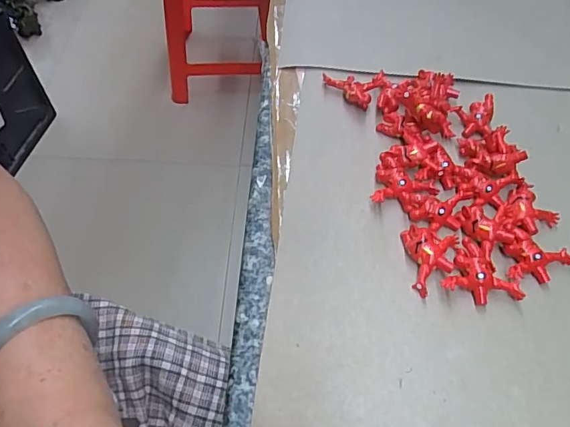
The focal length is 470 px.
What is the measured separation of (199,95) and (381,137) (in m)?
1.227

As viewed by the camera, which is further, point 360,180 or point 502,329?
point 360,180

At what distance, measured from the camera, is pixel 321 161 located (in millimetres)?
362

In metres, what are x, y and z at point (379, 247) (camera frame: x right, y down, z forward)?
(0.065, 0.024, 0.320)

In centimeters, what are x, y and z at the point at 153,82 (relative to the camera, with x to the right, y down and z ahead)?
(-44.1, -44.2, 160.4)

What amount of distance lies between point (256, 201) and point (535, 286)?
7.87 inches

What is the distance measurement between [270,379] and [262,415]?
0.019 meters

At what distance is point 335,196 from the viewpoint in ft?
1.113

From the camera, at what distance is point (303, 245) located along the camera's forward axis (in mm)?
315

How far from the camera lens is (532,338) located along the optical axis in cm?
28.3

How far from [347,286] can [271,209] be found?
0.082 metres

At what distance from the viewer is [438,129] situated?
0.363m

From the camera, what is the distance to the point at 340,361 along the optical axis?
26.9cm

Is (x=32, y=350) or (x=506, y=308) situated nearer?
(x=32, y=350)

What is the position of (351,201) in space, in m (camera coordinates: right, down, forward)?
(0.048, -0.008, 0.337)

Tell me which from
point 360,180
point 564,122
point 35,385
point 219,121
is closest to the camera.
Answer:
point 35,385

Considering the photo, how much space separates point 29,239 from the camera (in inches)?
10.92

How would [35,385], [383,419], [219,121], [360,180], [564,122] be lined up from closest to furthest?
[35,385]
[383,419]
[360,180]
[564,122]
[219,121]

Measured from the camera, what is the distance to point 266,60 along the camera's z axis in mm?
435

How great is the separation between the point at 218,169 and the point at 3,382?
3.736 ft

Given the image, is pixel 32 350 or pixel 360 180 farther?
pixel 360 180

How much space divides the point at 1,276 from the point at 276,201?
17.3 cm

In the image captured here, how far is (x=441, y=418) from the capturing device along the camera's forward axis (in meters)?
0.254
